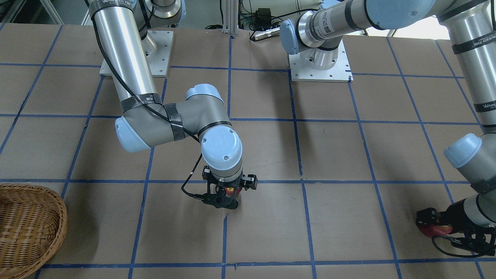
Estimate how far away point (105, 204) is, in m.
0.799
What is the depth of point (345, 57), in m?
1.145
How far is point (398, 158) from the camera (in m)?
0.923
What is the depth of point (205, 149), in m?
0.499
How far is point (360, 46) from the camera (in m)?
1.204
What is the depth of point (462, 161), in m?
0.586
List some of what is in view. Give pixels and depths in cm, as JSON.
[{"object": "black power adapter", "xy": [262, 17], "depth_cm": 222.7}, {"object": "aluminium frame post", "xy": [230, 9], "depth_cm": 109.4}]
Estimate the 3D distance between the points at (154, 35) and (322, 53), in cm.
69.8
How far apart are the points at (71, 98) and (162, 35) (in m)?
0.436
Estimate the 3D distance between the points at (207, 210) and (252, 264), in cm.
19.5
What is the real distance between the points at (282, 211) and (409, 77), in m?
0.793
